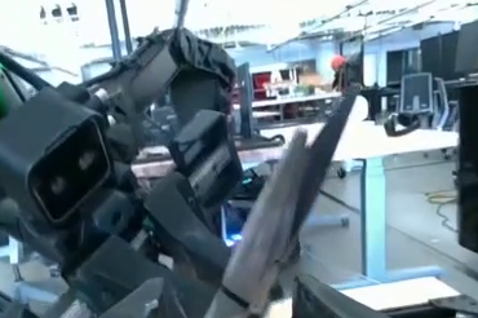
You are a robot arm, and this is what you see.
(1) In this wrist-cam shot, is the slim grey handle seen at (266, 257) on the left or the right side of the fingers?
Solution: right
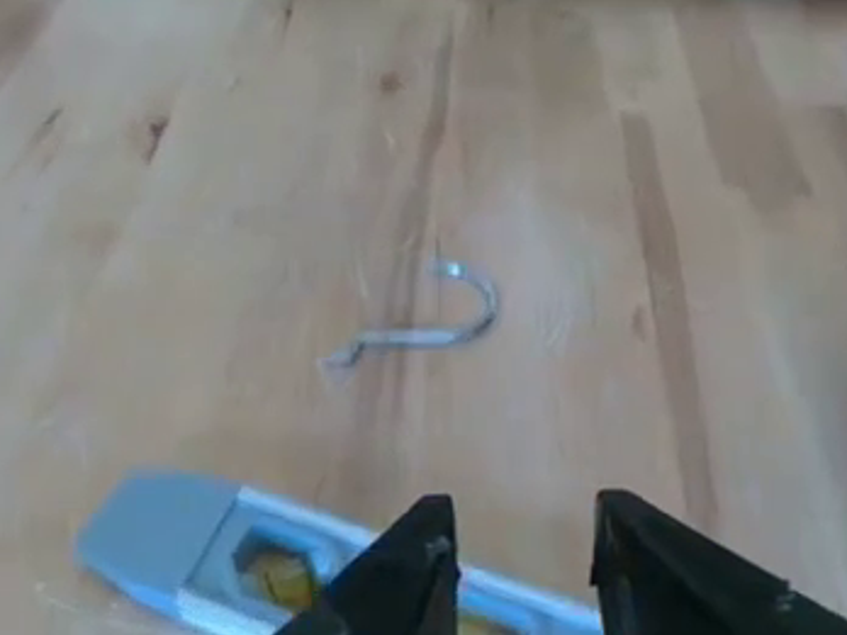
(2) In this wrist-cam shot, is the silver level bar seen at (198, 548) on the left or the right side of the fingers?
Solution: left
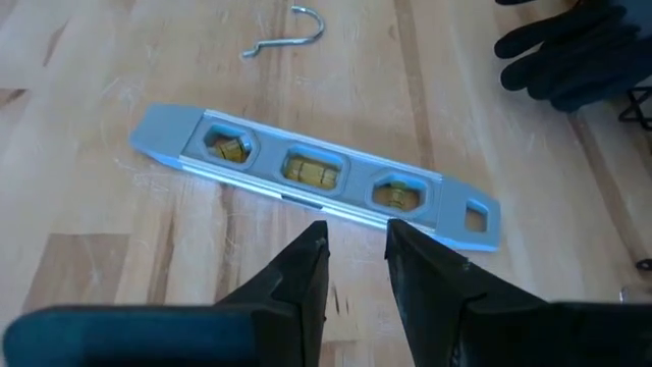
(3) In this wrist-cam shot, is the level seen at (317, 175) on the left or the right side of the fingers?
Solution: left
